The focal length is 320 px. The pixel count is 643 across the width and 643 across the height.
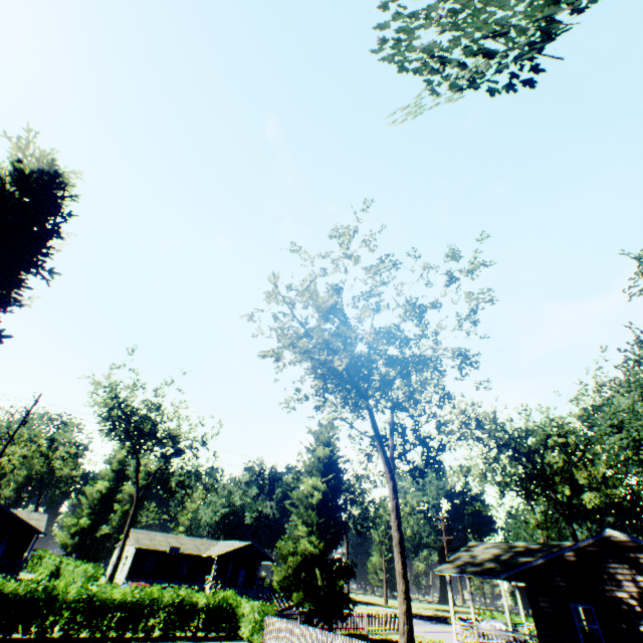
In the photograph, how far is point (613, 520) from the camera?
74500 millimetres

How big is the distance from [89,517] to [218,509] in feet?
86.9

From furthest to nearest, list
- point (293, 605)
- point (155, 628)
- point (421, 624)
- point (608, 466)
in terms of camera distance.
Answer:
point (421, 624)
point (608, 466)
point (293, 605)
point (155, 628)

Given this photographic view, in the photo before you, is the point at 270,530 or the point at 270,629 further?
the point at 270,530

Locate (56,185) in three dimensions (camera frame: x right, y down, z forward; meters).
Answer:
(-13.99, -7.19, 16.98)

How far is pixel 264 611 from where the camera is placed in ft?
65.0

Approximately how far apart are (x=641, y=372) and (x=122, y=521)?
96.7 meters

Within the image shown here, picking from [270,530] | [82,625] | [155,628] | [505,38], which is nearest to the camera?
[505,38]

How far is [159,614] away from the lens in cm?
1916

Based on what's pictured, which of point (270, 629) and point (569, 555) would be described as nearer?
point (569, 555)

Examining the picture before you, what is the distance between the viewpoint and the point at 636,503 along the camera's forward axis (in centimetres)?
7562

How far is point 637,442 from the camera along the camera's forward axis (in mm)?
21891

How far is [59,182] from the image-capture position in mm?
16766

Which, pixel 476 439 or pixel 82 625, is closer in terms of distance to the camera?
pixel 82 625

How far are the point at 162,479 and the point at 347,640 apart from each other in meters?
29.8

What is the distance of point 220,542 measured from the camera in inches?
2203

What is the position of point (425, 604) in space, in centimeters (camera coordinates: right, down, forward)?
(2577, 7010, 7969)

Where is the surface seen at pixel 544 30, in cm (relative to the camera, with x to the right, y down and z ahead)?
(470, -615, 679)

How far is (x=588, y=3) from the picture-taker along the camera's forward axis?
5930mm

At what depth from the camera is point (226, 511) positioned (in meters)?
66.6

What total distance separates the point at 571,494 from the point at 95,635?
41539mm

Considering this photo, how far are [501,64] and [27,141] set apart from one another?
20.2 meters

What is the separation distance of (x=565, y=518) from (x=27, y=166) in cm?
5206
